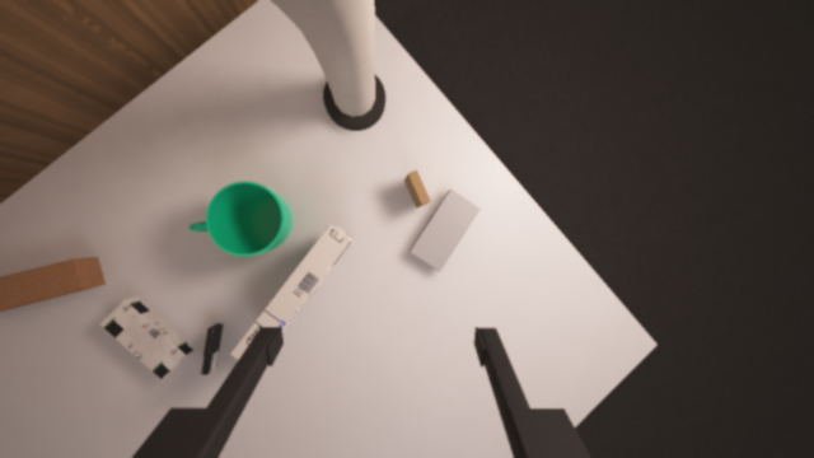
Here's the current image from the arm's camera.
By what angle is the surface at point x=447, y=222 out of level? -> approx. 0°
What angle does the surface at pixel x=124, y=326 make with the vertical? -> approx. 90°
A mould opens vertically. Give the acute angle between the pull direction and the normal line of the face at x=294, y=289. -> approx. 0°
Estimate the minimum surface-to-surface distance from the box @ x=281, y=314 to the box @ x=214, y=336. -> approx. 5.5 centimeters
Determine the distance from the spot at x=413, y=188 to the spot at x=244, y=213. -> approx. 24.4 centimeters
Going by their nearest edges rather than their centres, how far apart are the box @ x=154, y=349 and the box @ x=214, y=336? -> approx. 2.3 centimeters
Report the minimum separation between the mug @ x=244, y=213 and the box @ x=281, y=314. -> approx. 4.3 centimeters
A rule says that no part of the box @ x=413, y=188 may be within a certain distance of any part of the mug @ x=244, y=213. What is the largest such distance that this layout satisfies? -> approx. 16.3 centimeters
